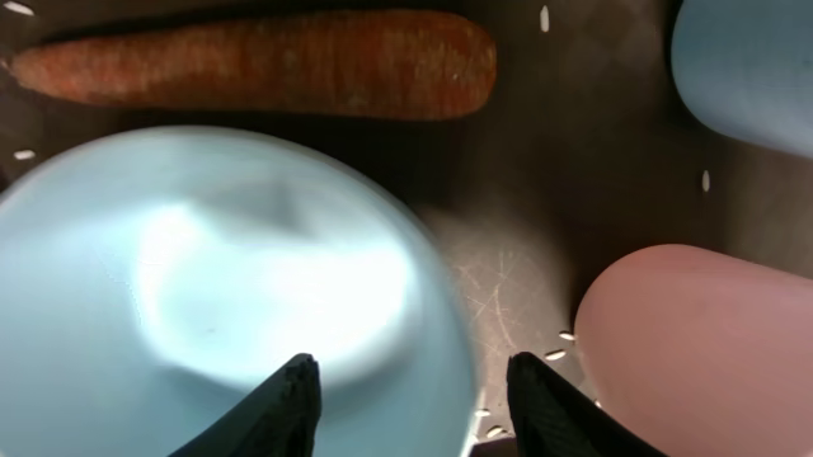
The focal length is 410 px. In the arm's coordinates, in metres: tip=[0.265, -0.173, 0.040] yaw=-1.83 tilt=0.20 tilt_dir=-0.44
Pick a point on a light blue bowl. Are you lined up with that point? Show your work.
Light blue bowl: at (210, 254)
Where the gripper would land: (402, 299)
Error right in the image ≈ -0.060 m
Error up in the image ≈ 0.016 m
Image right, in the arm's axes = (cos(yaw), sin(yaw)) = (cos(-1.83), sin(-1.83)) = (-0.256, -0.967)
Image up, in the arm's axes = (-sin(yaw), cos(yaw)) = (0.967, -0.256)
Move = error right · image right + error up · image up = -0.060 · (-0.256, -0.967) + 0.016 · (0.967, -0.256) = (0.031, 0.054) m
New position = tip + move = (0.265, -0.173) + (0.031, 0.054) = (0.296, -0.119) m
Distance to move = √(0.031² + 0.054²) = 0.062 m
Lined up (within 0.02 m)? 0.062 ≥ 0.02, so no
